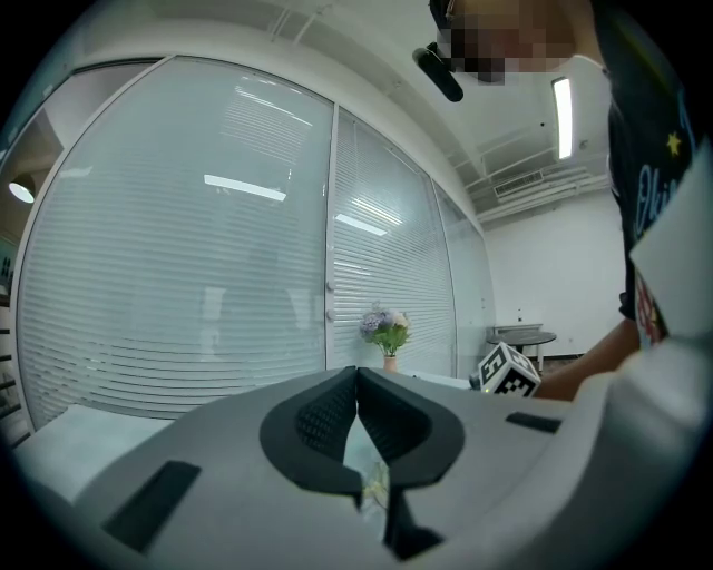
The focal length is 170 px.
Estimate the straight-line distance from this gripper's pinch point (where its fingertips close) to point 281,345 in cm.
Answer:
42.8

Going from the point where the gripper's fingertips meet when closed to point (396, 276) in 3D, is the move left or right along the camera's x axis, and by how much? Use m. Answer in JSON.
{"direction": "right", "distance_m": 0.190}

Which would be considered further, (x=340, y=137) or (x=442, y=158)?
(x=442, y=158)

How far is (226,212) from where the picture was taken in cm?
40.1

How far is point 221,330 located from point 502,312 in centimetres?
357.6

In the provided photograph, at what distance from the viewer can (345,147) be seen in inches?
30.20

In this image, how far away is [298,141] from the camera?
583 millimetres

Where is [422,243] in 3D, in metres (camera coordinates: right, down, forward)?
(0.444, -0.272, 1.056)

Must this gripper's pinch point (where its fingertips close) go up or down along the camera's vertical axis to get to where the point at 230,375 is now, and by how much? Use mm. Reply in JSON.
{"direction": "down", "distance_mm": 188}

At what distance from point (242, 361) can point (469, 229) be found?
2778 millimetres

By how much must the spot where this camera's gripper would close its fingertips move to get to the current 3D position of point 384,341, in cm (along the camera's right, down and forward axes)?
(8.9, 13.9, 43.2)

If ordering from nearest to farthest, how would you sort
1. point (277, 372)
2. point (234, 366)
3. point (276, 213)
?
point (234, 366), point (277, 372), point (276, 213)

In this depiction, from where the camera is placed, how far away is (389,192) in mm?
925

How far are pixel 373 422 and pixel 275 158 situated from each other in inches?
30.44

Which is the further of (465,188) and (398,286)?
(465,188)

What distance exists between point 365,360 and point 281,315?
363mm

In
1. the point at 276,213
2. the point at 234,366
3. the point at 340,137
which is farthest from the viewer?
the point at 340,137

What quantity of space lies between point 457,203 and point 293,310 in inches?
94.88

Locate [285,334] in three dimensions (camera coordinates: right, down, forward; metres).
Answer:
(-0.207, 0.150, 0.465)

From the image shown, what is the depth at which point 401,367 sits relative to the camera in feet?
2.42

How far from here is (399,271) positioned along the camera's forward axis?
0.84 meters

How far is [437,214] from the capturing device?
1.36 metres

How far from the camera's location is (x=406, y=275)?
868 millimetres

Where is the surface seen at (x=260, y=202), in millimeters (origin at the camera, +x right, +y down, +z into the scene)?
(-308, -265, 468)

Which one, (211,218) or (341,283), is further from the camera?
(341,283)

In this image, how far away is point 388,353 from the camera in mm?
564

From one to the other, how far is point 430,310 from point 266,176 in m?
1.06
